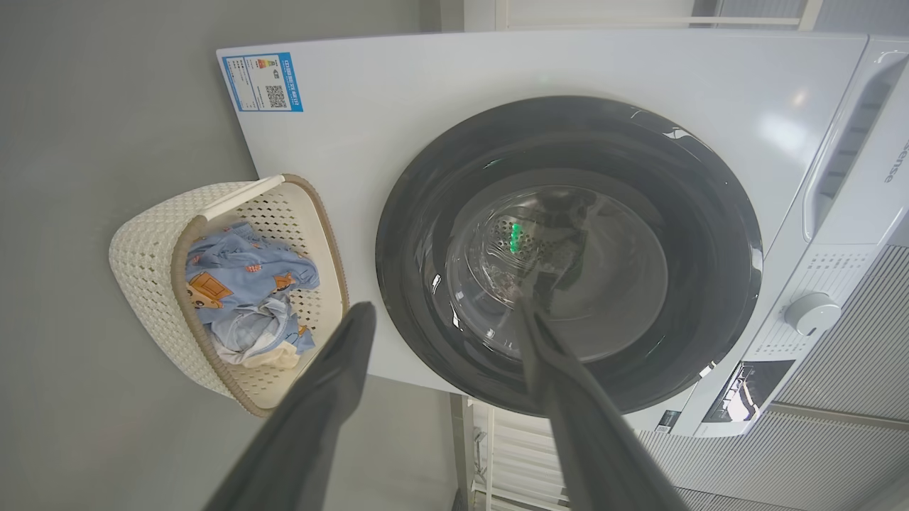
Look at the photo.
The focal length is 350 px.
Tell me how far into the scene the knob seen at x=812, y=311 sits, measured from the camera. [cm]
The camera is 38.3 centimeters from the knob seen at x=812, y=311.
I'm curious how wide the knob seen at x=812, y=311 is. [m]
Approximately 0.053 meters.
